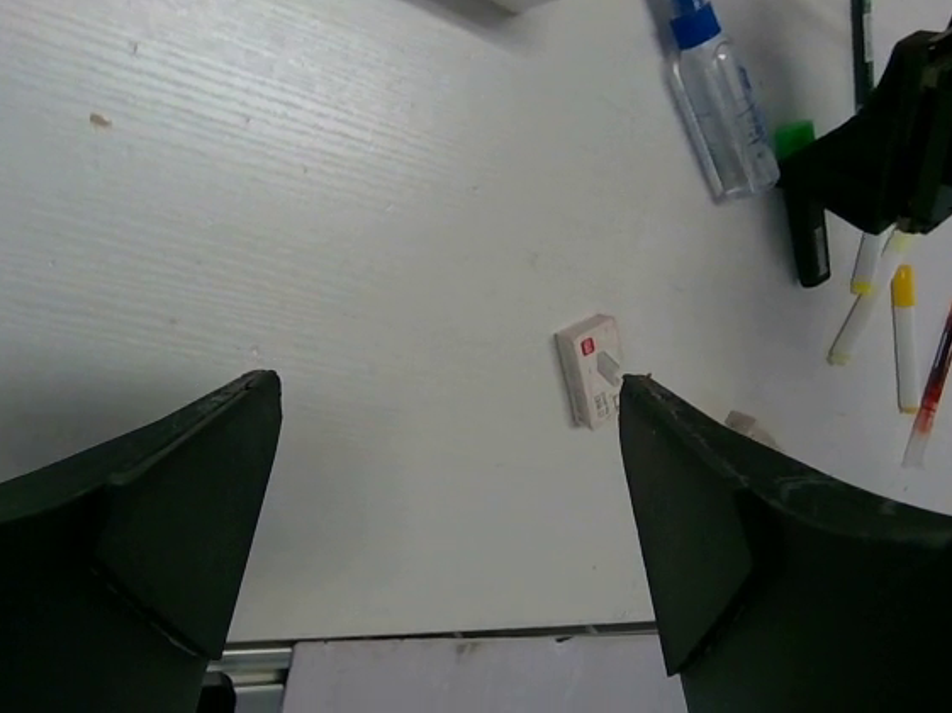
The depth of the red pen is 53.9 cm.
The direct distance between the white eraser located at (586,369) and the red pen located at (937,362) works out to 37.3 cm.
The scene depth at the white eraser is 35.0 cm.
To grasp the white eraser, the gripper must open about 3.0 cm.
